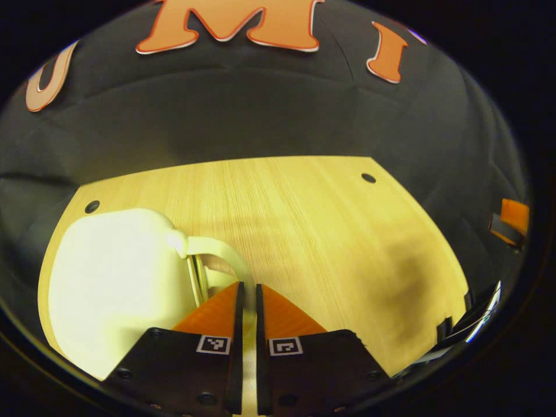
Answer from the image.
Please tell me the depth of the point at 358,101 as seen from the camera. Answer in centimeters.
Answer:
around 36.1 cm
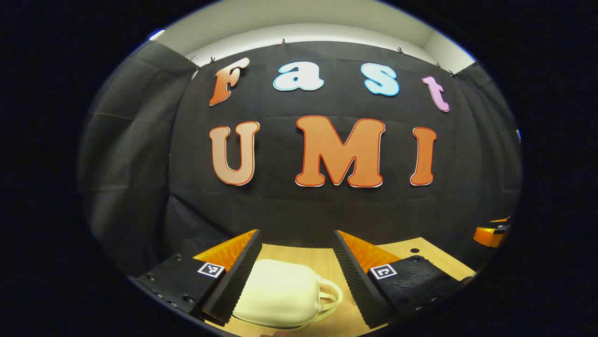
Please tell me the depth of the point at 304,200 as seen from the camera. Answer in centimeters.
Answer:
around 67.8 cm
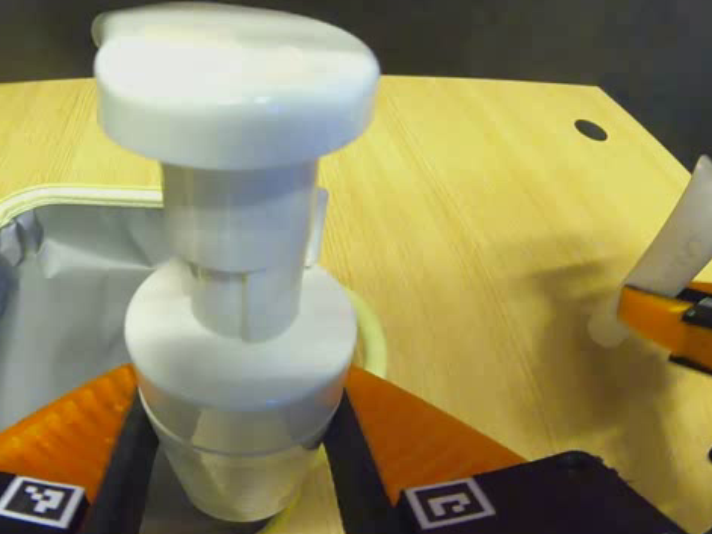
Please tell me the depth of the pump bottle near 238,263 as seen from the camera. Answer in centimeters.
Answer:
around 7.8 cm
